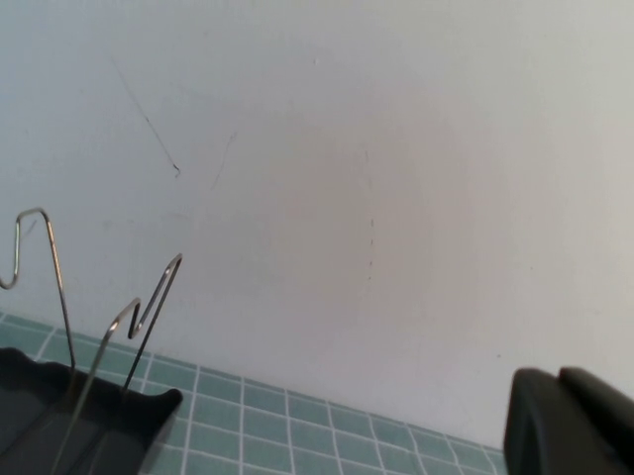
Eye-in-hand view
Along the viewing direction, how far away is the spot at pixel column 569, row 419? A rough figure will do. Around 4 in
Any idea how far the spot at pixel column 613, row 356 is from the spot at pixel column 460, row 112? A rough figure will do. Around 13 in
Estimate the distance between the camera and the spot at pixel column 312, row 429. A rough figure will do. Around 24 in
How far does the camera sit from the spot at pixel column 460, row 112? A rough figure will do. Around 23 in
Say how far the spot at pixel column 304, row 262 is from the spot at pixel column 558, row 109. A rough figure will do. Around 11 in
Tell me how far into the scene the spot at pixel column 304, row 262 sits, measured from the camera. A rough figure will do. Around 24 in
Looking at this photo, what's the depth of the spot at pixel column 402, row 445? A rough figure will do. Around 25 in
